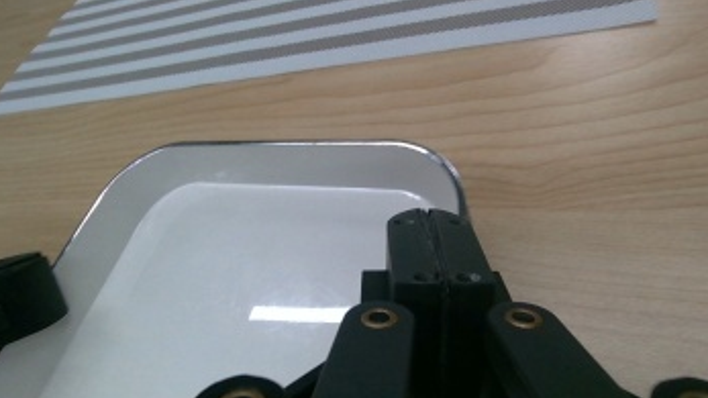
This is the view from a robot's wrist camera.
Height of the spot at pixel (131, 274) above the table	0.0 centimetres
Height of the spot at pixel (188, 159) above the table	1.8 centimetres
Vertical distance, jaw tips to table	4.0 centimetres
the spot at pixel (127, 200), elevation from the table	1.7 centimetres
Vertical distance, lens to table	13.6 centimetres
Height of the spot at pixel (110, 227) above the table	1.6 centimetres
